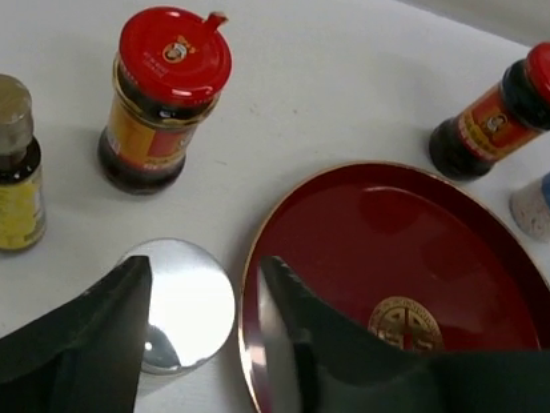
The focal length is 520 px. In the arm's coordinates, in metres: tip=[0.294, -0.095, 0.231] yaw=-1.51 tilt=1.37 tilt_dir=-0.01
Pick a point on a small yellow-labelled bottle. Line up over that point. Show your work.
Small yellow-labelled bottle: pixel (4, 163)
Spot straight below the gripper: (104, 383)
Error right in the image: about -0.073 m
Error up in the image: about 0.086 m
Image right, in the arm's axes = (cos(yaw), sin(yaw)) = (cos(-1.51), sin(-1.51)) = (0.061, -0.998)
Image up, in the arm's axes = (-sin(yaw), cos(yaw)) = (0.998, 0.061)
Move = error right * image right + error up * image up = -0.073 * (0.061, -0.998) + 0.086 * (0.998, 0.061) = (0.081, 0.078) m
New position = tip + move = (0.294, -0.095) + (0.081, 0.078) = (0.375, -0.017) m
Length of the move = sqrt(0.081^2 + 0.078^2) = 0.112 m
Already lined up (within 0.02 m)? 0.112 >= 0.02, so no
